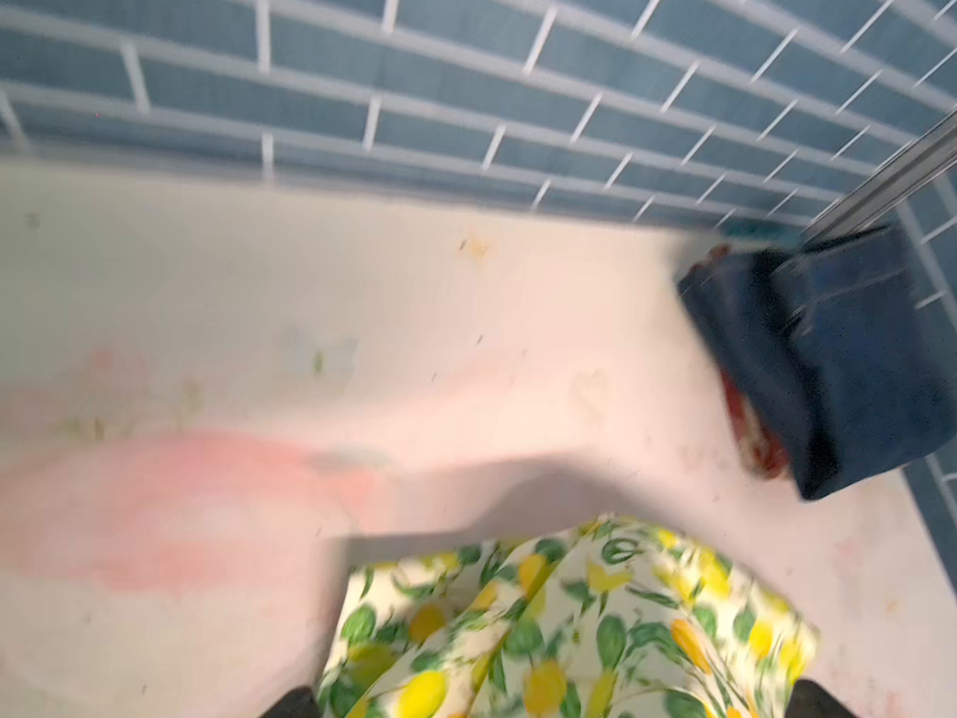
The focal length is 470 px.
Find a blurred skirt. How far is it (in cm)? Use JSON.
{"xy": [550, 627], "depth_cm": 21.2}
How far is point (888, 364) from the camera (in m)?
0.443
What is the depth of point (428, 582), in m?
0.271
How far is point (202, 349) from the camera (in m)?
0.263
